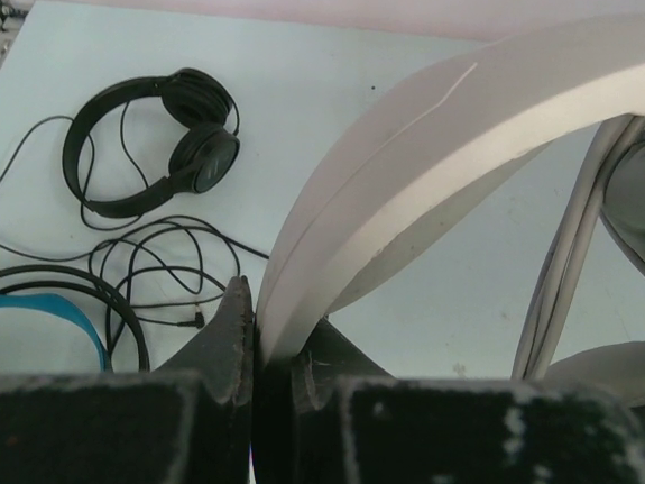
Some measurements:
| the surface at (432, 49) z-depth | 617mm |
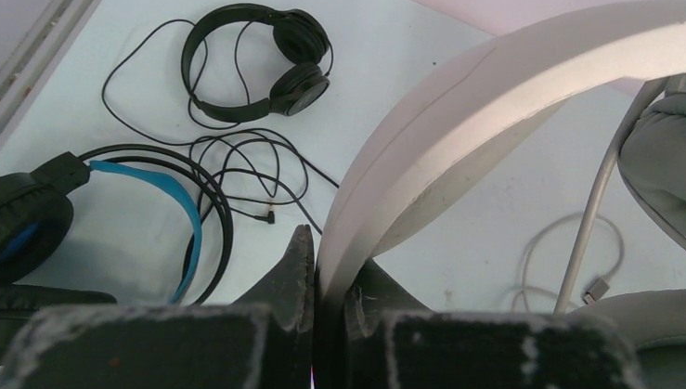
| the surface at (336, 246) z-depth | 92mm |
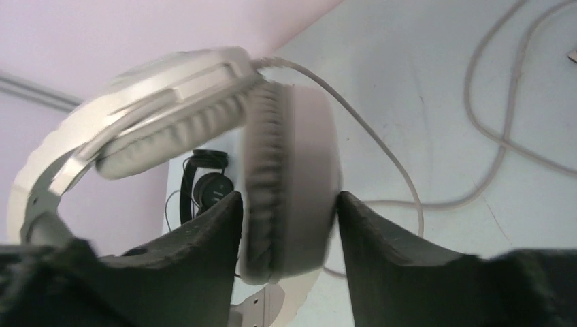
| the surface at (407, 259) z-depth | 67mm |
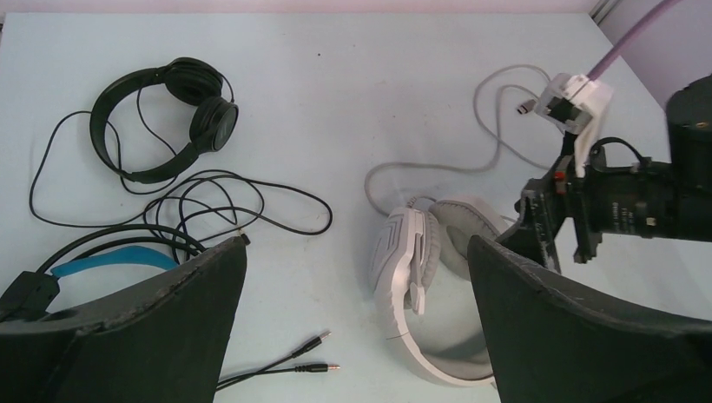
| the surface at (456, 127) z-depth | 599mm |
